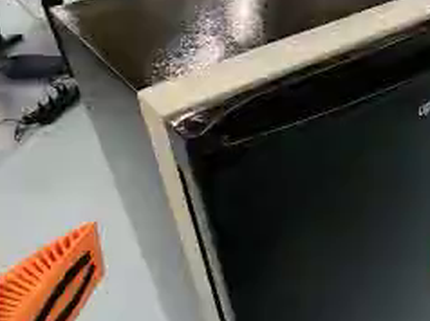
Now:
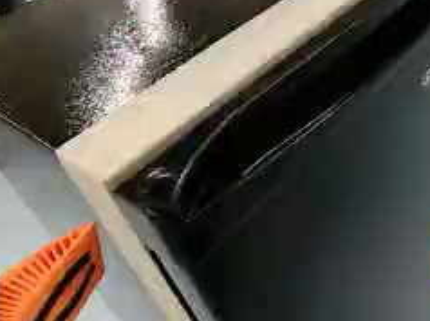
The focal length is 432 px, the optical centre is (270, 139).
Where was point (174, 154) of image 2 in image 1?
[213, 108]
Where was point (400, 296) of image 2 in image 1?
[374, 287]
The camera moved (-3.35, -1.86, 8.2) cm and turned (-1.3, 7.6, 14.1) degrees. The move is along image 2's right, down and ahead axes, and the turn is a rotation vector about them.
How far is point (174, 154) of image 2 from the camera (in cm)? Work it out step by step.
Match in image 1: (213, 108)
Lens distortion: small
Corrected for the turn = (213, 108) rotated by (1.3, -7.6, -14.1) degrees = (146, 120)
Parallax in y = 120 - 154 = -34 px
Pixels from centre = 120 - 139 = -19 px
Depth = (focal length × move down - pixels from centre × move ahead) / parallax = (432 × (-1.86) - (-19) × 8.2) / (-34) = (-803.52 - (-155.8)) / (-34) = -647.72 / (-34) = 19.1 cm
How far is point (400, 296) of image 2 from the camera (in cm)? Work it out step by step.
Match in image 1: (374, 287)
Lens distortion: small
Corrected for the turn = (374, 287) rotated by (1.3, -7.6, -14.1) degrees = (345, 251)
Parallax in x = 345 - 400 = -55 px
Pixels from centre = 345 - 270 = 75 px
Depth = (focal length × move right - pixels from centre × move ahead) / parallax = (432 × (-3.35) - 75 × 8.2) / (-55) = (-1447.2 - 615) / (-55) = -2062.2 / (-55) = 37.5 cm
